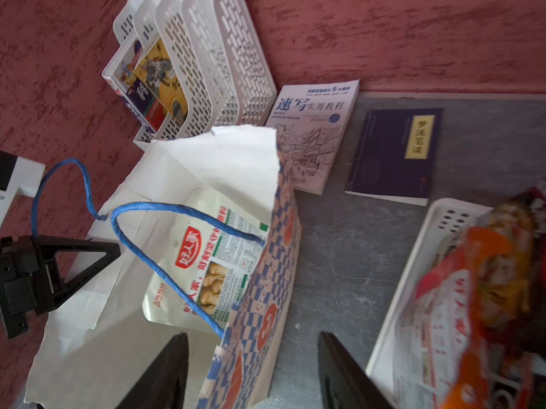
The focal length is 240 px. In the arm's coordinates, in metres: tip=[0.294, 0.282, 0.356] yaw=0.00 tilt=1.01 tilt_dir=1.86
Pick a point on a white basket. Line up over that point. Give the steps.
White basket: at (451, 214)
Going straight down, the gripper lands at: (343, 349)
Offset right in the image ≈ 0.172 m
Offset up in the image ≈ 0.153 m
Image right, in the arm's axes = (cos(yaw), sin(yaw)) = (cos(0.00), sin(0.00)) = (1.000, 0.000)
Image up, in the arm's axes = (-sin(yaw), cos(yaw)) = (0.000, 1.000)
Move = offset right * image right + offset up * image up = 0.172 * (1.000, 0.000) + 0.153 * (0.000, 1.000) = (0.172, 0.153) m
Goal = tip + move = (0.294, 0.282) + (0.172, 0.153) = (0.466, 0.435) m
Distance to move = sqrt(0.172^2 + 0.153^2) = 0.230 m
Lined up to begin with (within 0.02 m)? 0.230 >= 0.02, so no
